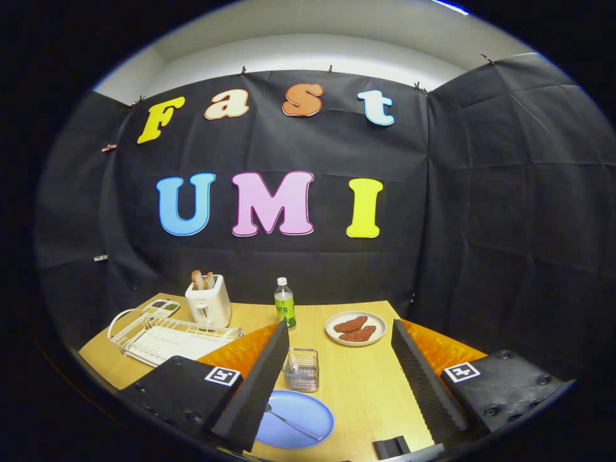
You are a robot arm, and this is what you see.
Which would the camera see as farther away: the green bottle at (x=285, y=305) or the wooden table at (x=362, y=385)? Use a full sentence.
Of the green bottle at (x=285, y=305) and the wooden table at (x=362, y=385), the one farther from the camera is the green bottle.

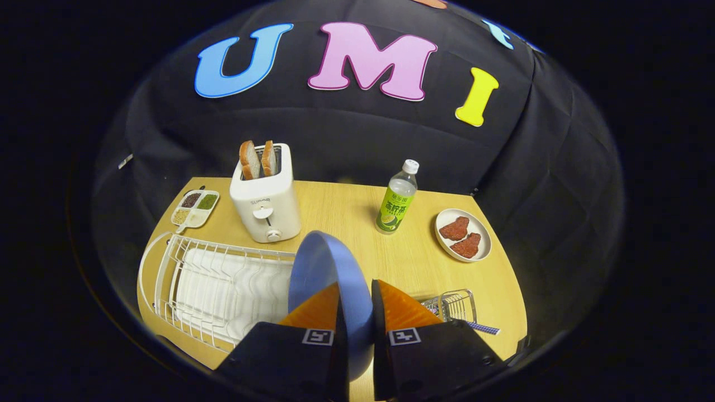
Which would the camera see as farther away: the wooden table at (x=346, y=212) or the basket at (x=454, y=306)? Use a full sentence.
Of the wooden table at (x=346, y=212) and the basket at (x=454, y=306), the one farther from the camera is the wooden table.

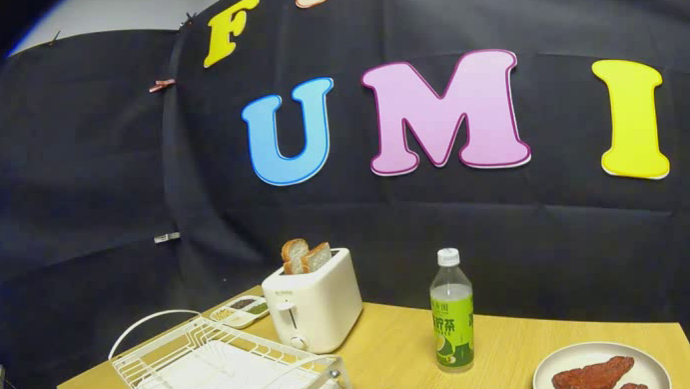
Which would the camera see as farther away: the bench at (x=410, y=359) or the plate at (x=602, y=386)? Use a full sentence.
Of the bench at (x=410, y=359) and the plate at (x=602, y=386), the one farther from the camera is the bench.

